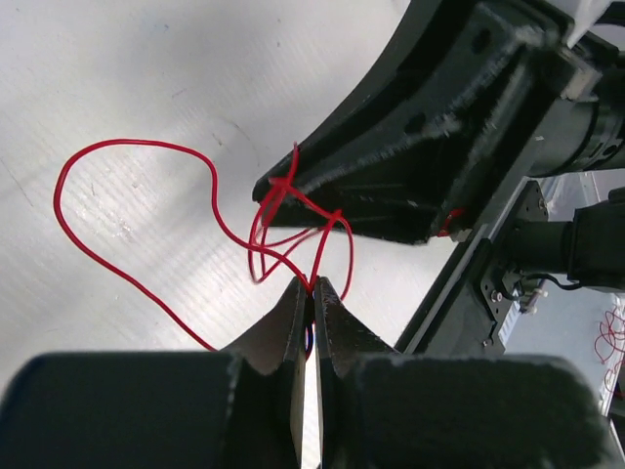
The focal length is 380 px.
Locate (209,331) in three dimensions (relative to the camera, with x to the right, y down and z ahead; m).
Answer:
(-0.065, 0.056, 0.237)

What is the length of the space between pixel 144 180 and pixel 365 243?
0.181m

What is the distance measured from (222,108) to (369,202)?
0.403 feet

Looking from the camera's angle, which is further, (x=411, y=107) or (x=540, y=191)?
(x=540, y=191)

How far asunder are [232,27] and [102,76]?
8.9 centimetres

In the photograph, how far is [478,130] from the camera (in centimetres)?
14.0

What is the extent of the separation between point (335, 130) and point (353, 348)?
0.110 meters

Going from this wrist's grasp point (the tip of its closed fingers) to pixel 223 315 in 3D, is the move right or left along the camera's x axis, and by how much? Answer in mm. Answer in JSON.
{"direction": "left", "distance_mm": 56}

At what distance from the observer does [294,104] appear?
27.3cm

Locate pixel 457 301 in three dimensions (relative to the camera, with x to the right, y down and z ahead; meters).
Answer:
(0.153, 0.065, 0.409)

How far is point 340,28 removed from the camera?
298 mm

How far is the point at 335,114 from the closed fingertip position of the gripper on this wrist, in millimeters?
76

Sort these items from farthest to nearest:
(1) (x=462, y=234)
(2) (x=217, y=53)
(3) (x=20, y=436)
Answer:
(2) (x=217, y=53) → (1) (x=462, y=234) → (3) (x=20, y=436)

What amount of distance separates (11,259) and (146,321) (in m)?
0.071

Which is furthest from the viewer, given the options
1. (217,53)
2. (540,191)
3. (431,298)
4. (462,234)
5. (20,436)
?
(540,191)

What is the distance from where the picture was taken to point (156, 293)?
0.710ft

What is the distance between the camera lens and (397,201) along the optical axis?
174 millimetres

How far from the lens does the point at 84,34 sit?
7.50 inches

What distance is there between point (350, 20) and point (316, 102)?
3.18 inches

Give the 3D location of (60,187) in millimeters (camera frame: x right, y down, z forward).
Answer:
(-125, -26, 186)

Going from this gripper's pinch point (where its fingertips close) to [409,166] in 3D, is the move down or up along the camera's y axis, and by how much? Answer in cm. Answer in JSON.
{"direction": "up", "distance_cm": 4.9}

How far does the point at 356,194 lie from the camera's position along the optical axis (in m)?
0.171

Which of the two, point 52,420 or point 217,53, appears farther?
point 217,53

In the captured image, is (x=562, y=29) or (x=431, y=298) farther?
(x=431, y=298)

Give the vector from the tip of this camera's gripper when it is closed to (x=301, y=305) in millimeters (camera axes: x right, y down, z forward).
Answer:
(-2, 2, -39)

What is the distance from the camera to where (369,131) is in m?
0.157

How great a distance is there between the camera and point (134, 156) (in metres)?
0.207
